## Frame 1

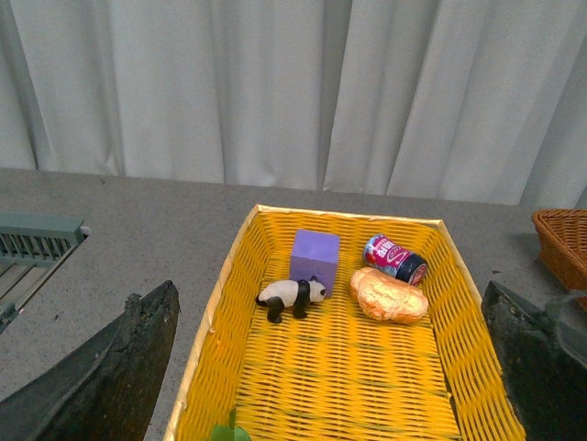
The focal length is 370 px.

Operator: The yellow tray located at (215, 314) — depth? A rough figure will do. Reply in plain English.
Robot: 372 mm or so.
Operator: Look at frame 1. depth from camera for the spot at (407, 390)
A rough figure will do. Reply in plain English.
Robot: 378 mm.
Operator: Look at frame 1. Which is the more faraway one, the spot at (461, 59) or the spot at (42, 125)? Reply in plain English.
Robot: That would be the spot at (42, 125).
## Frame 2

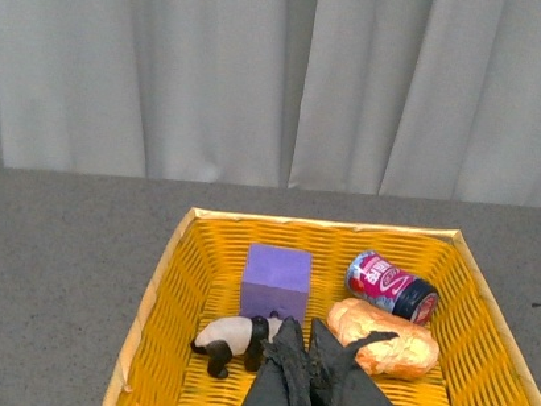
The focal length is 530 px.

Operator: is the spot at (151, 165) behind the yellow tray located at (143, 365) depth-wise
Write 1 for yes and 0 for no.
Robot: 1
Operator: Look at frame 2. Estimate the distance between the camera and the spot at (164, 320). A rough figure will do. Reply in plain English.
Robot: I'd say 429 mm.
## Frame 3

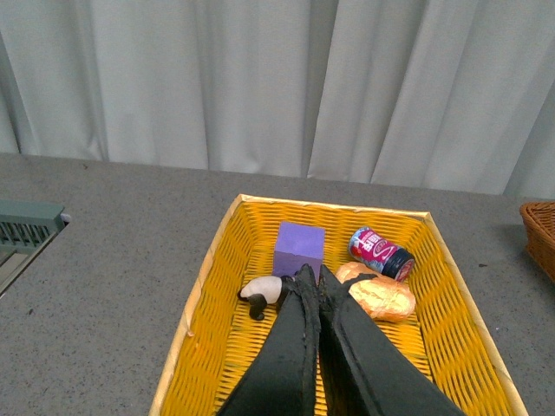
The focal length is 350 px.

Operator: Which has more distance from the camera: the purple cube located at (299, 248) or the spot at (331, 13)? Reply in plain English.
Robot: The spot at (331, 13) sits farther back.
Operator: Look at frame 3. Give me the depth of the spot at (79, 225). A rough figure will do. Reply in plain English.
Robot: Maybe 537 mm.
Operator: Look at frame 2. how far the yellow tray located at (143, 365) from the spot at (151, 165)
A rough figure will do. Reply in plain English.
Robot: Roughly 414 mm.
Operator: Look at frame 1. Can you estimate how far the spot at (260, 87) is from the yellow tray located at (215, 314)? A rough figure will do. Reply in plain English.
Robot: Approximately 423 mm.
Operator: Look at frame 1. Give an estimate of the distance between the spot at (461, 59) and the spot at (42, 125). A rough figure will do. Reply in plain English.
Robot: Estimated: 777 mm.
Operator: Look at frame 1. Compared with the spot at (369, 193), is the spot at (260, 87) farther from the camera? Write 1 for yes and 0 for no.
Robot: 0
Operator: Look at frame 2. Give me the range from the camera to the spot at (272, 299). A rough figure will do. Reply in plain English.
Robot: Depth: 448 mm.
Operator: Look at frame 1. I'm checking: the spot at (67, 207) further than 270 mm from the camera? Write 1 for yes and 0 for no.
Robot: 1
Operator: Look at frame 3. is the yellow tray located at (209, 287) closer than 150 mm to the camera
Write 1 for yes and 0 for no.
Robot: 0
